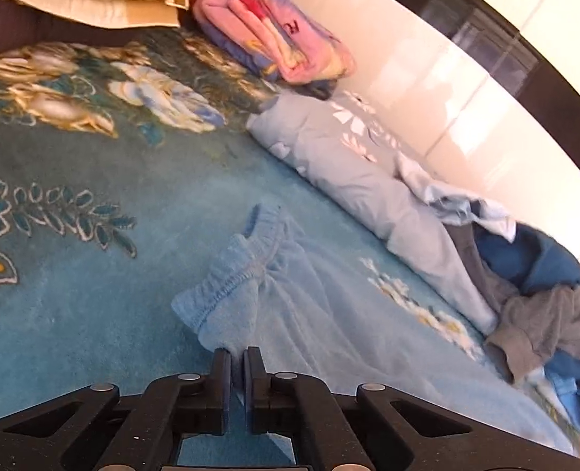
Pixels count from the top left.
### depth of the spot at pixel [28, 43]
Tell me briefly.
Close to 403 mm.

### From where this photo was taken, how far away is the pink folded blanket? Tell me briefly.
Approximately 1001 mm.

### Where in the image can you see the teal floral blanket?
[28, 286]

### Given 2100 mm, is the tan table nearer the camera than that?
I can't spot any tan table.

